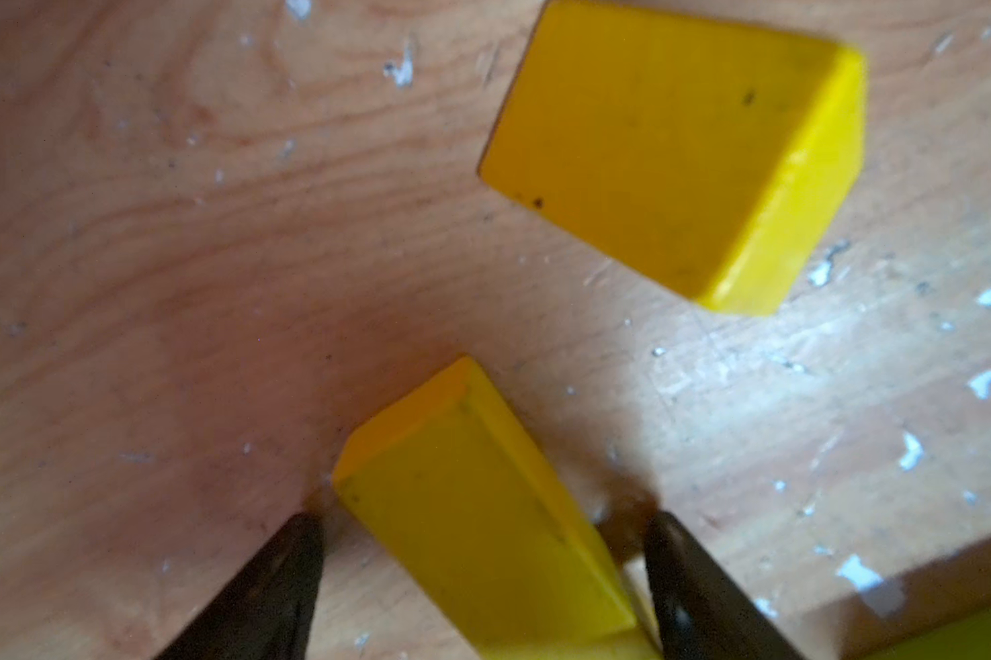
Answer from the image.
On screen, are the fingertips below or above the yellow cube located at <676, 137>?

Below.

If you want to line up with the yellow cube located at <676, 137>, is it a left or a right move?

Right.

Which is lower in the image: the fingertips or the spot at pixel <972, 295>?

The fingertips.

